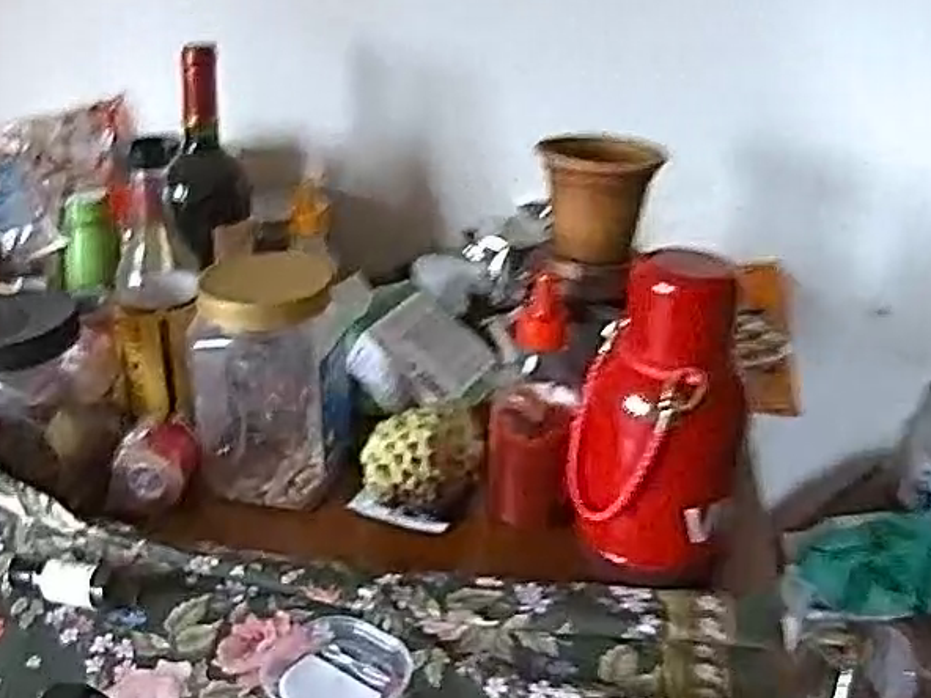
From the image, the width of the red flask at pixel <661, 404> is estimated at 10.0cm.
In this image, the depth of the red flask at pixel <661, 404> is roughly 53.3cm.
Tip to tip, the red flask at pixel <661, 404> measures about 19.9cm.
